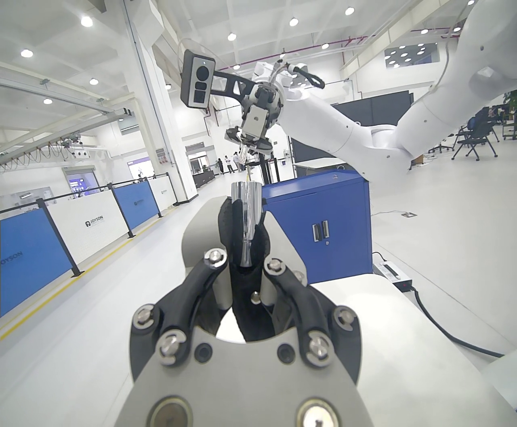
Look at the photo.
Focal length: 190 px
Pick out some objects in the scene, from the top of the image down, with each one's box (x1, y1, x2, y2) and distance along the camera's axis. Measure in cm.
1. black partition screen: [291, 91, 413, 162], 362.2 cm
2. blue metal cabinet: [263, 170, 372, 283], 112.8 cm
3. white barrier panel: [149, 176, 177, 212], 550.1 cm
4. blue barrier panel: [113, 181, 158, 229], 437.2 cm
5. white barrier panel: [48, 191, 128, 264], 302.1 cm
6. white power supply box: [373, 261, 412, 292], 137.4 cm

